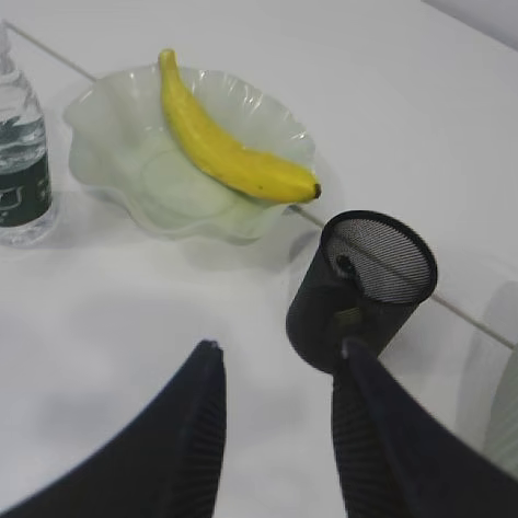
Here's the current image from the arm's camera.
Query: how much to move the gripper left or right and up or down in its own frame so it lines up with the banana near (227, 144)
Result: left by 39 millimetres, down by 51 millimetres
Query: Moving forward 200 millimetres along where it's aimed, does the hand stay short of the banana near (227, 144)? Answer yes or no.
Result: yes
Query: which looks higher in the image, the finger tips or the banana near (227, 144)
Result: the banana near (227, 144)
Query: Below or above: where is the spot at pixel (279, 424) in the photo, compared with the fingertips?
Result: below
